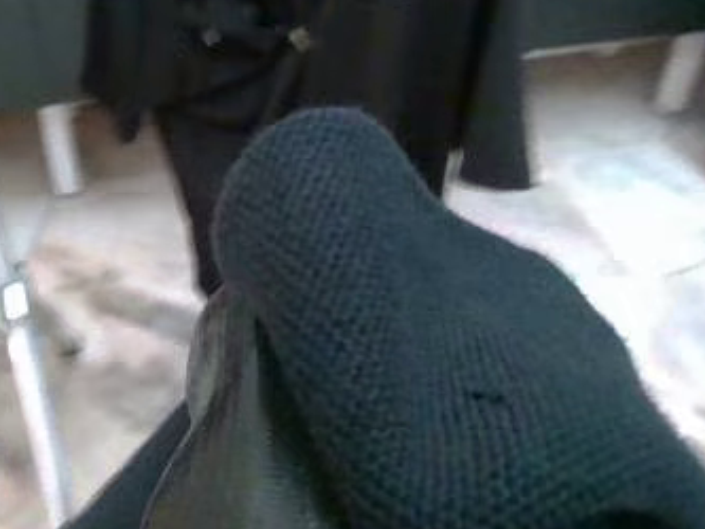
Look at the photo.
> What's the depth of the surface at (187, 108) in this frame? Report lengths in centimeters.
78.6 centimeters
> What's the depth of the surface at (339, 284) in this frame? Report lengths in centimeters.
6.5 centimeters
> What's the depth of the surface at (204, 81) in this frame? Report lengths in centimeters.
75.2 centimeters
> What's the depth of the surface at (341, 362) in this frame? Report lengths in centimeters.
6.2 centimeters
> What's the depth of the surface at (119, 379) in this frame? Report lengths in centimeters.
110.0 centimeters
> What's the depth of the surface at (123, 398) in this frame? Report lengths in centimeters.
107.6 centimeters
